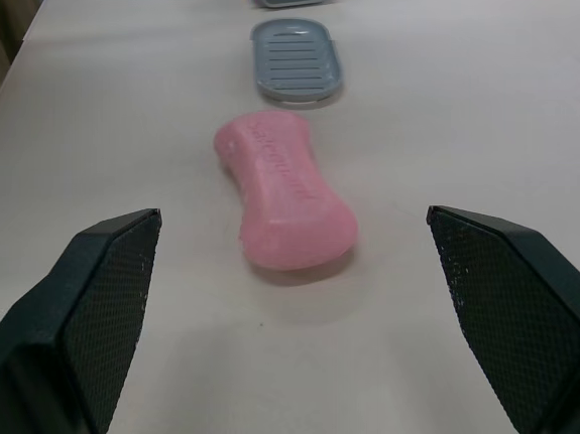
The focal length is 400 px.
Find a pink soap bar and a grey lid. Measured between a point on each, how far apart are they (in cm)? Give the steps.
Pink soap bar: pixel (299, 227), depth ≈ 15.3 cm
Grey lid: pixel (299, 70), depth ≈ 25.7 cm
Offset in the image plane ≈ 9.3 cm
Depth offset = 25.7 - 15.3 = 10.4 cm
Distance = √(offset in the image plane² + depth offset²) = √(9.3² + 10.4²) = 14.0 cm
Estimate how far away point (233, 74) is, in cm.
26.5
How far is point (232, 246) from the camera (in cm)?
17.9
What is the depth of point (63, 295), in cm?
6.1
